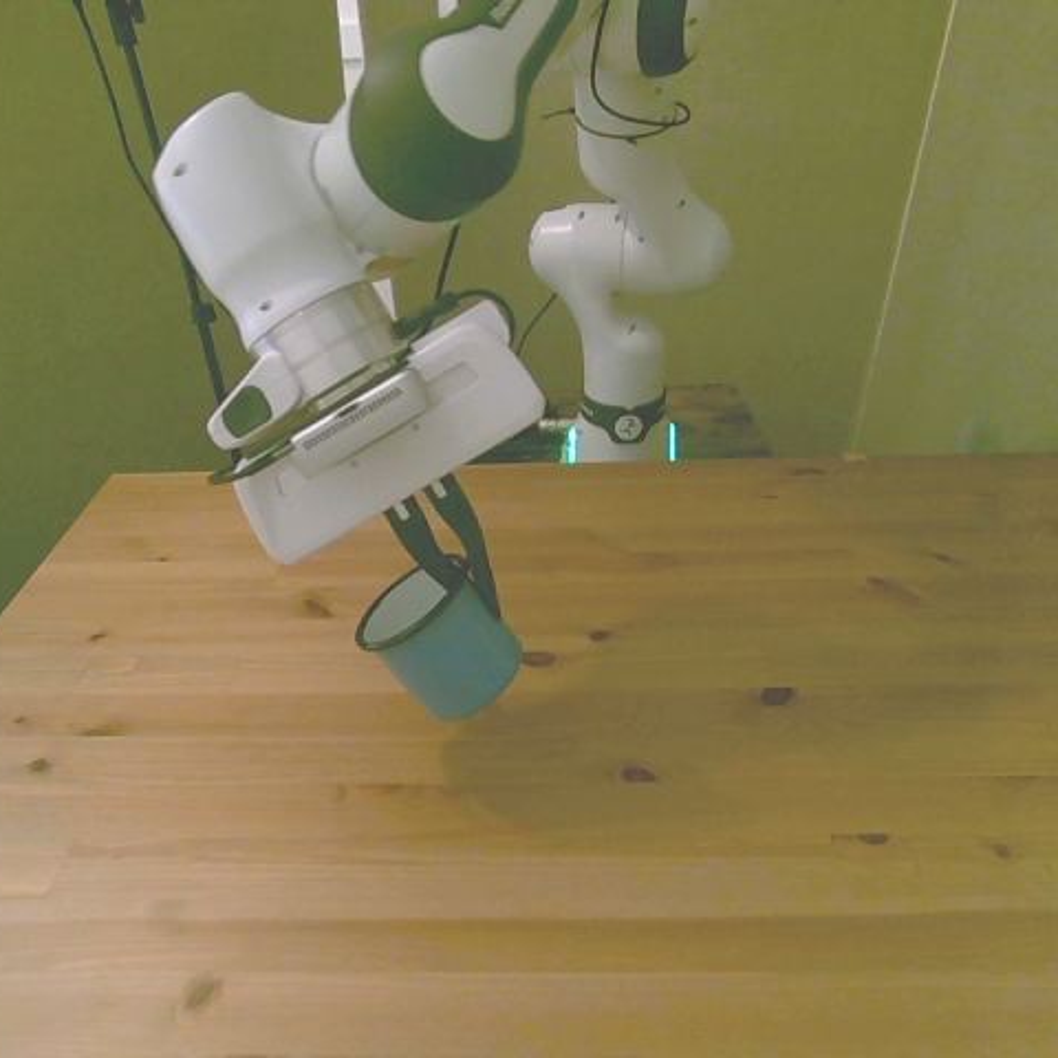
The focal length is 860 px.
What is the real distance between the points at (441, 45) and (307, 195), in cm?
11.0
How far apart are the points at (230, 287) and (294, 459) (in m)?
0.11
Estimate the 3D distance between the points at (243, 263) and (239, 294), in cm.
2.0
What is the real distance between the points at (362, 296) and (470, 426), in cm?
10.0
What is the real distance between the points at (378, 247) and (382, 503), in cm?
16.0
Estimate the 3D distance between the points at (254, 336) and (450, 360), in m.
0.12
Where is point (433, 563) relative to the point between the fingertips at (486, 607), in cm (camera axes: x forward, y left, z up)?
-1.9, 3.4, 3.0
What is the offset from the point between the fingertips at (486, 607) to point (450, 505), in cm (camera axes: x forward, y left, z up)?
-2.6, 2.2, 6.7
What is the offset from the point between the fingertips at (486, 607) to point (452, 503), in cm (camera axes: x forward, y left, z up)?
-2.6, 2.1, 6.9
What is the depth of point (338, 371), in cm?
50.1
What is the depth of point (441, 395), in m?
0.53
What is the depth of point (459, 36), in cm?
48.1
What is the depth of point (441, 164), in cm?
46.7
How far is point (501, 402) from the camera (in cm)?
53.2
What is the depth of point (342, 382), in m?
0.50
